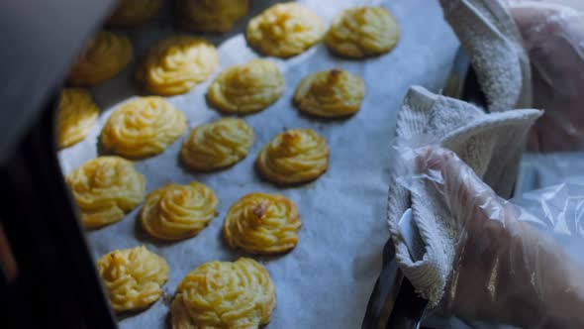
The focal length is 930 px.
> Which one is closer up, the point at <360, 211> or the point at <411, 185>?
A: the point at <411, 185>
B: the point at <360, 211>
A
> Could you work out the distance between the swirled piped pastry at <143, 127> and the point at <360, 211>?
A: 326 millimetres
B: 153 millimetres
C: 223 millimetres
B
> what depth is the swirled piped pastry at <143, 127> at
A: 358 millimetres
B: 590 millimetres
B
> Determine whether the point at <243, 155> is positioned at a distance of less than 300 millimetres from the camera.
A: No
B: Yes
A
> From the camera, how far is the point at <234, 182>?
A: 570 millimetres
B: 1729 millimetres
C: 993 millimetres
A
